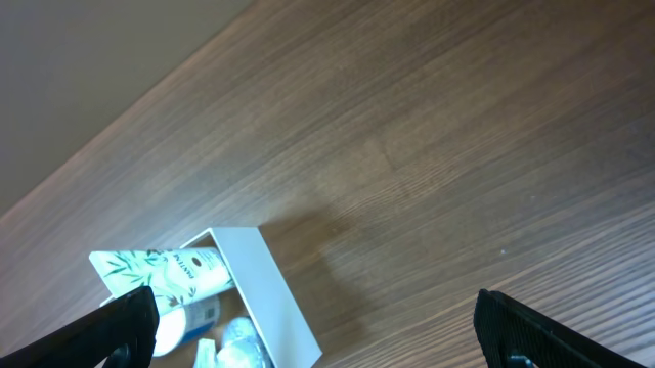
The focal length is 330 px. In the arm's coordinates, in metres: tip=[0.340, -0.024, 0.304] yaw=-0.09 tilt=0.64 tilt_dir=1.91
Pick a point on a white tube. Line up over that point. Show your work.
White tube: pixel (185, 274)
Going straight down, the gripper lands at: (403, 249)
Offset right in the picture: about -0.190 m
Offset up in the picture: about -0.021 m
Picture right, in the arm's axes = (cos(yaw), sin(yaw)) = (cos(-0.09), sin(-0.09)) = (0.996, -0.090)
Picture up, in the arm's axes = (-sin(yaw), cos(yaw)) = (0.090, 0.996)
Move = offset right * picture right + offset up * picture up = -0.190 * (0.996, -0.090) + (-0.021) * (0.090, 0.996) = (-0.191, -0.004) m
Target = tip + move = (0.340, -0.024) + (-0.191, -0.004) = (0.149, -0.028) m
Distance to move = sqrt((-0.191)^2 + (-0.004)^2) = 0.191 m
Lined up to begin with (within 0.02 m)? 0.191 >= 0.02, so no
